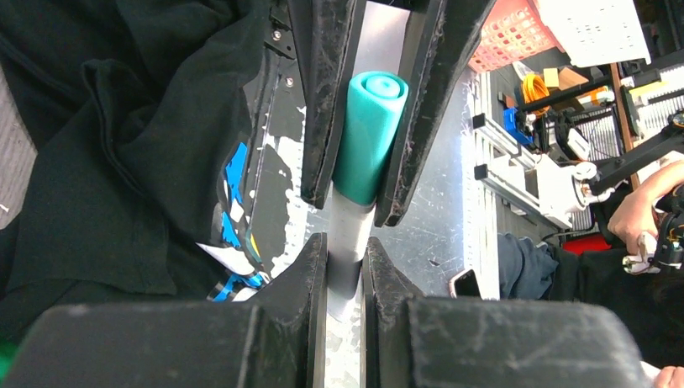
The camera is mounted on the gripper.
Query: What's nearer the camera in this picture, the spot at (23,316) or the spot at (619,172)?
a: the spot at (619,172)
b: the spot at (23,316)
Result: b
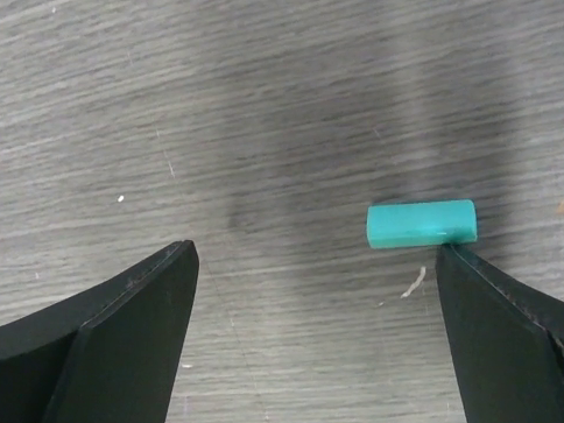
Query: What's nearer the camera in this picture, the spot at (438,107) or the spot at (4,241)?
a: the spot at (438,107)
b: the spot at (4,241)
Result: a
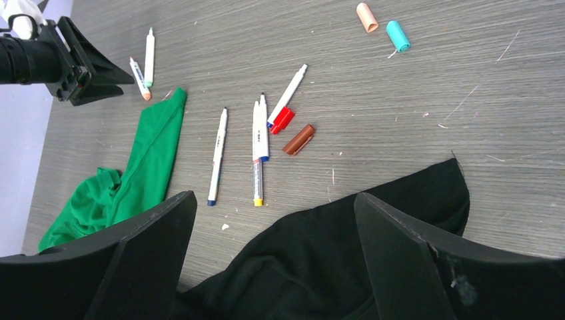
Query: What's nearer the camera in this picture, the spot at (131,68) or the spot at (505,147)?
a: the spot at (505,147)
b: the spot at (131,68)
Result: a
